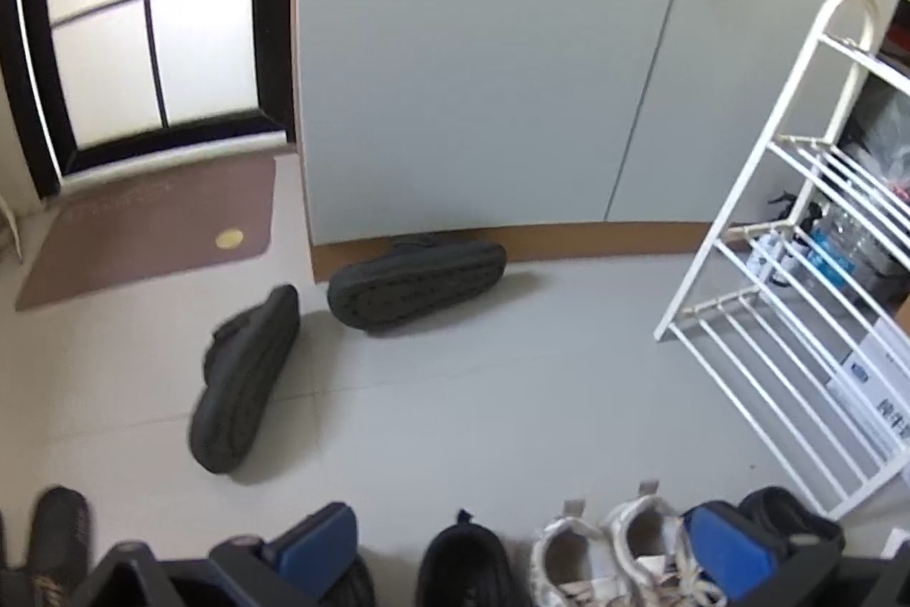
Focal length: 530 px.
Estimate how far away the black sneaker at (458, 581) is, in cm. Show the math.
Actual size ≈ 9.6 cm
Edges: (417, 581), (516, 581)
Size in the image = 516 - 417 = 99 px
Depth = focal length × actual size / size in the image = 530 × 9.6 / 99 = 51.4 cm
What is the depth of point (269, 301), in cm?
66.3
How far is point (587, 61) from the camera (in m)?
0.631
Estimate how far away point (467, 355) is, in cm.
78.3
